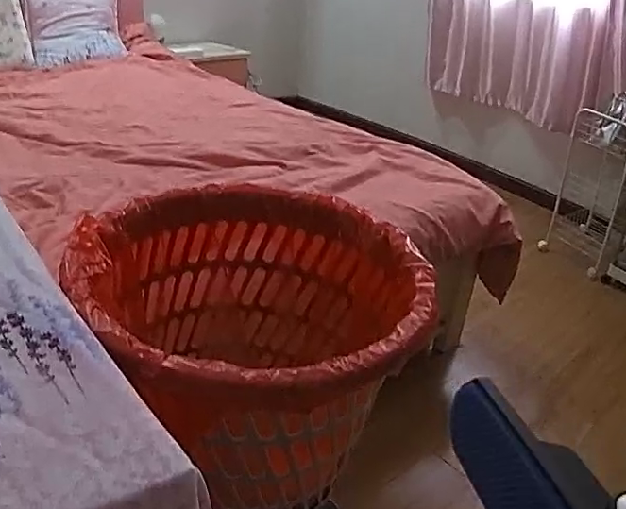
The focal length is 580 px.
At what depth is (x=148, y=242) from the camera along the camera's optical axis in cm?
50.5

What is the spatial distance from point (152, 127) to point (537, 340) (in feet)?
4.121

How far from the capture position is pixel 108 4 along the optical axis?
2.277 m

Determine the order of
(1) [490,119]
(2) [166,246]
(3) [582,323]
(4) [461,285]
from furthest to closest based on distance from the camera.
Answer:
(1) [490,119], (3) [582,323], (4) [461,285], (2) [166,246]

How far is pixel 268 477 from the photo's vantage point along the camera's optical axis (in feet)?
1.287

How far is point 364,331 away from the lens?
1.713 ft

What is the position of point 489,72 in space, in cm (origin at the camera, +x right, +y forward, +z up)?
(81.3, 244.8, 79.4)

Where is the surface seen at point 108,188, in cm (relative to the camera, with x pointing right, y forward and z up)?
(-41.0, 111.8, 13.3)

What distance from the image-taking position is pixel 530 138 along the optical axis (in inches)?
96.70

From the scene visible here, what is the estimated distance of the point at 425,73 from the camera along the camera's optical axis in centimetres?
272.5

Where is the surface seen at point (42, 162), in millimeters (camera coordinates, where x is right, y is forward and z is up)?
(-616, 1221, 209)

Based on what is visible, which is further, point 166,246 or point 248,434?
point 166,246

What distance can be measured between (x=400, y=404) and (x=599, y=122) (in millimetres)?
1320

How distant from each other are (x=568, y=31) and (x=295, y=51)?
1734mm

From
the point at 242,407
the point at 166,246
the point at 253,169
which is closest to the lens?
the point at 242,407

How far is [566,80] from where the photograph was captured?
7.054 ft

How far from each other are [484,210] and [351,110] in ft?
6.706

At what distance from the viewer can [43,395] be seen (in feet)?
0.878

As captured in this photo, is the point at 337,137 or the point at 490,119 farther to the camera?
the point at 490,119

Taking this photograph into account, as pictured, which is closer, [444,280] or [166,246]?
[166,246]

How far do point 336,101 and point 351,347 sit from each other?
2.876m

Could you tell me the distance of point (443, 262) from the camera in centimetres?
121.9

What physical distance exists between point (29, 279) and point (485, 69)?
247.3 cm
